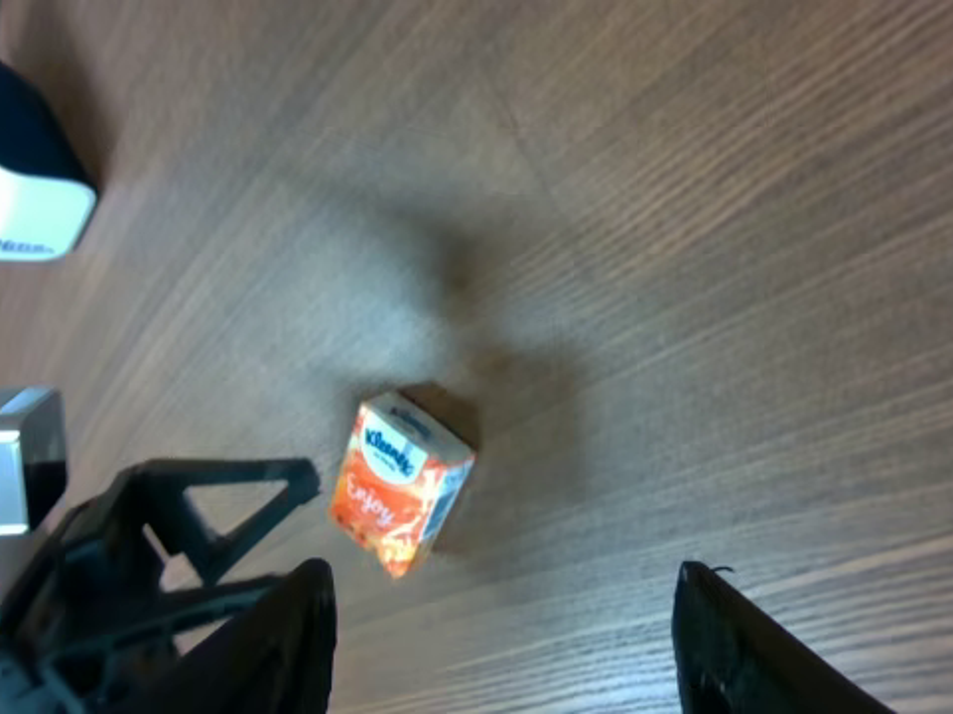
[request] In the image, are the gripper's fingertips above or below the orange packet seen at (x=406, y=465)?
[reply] Below.
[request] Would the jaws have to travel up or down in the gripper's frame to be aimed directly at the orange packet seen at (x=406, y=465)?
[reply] Down.
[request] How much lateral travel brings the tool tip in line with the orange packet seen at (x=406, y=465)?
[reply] 44 mm to the left.
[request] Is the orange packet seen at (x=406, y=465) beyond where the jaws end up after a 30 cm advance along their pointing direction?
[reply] No.
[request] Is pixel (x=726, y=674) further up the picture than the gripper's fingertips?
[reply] No.
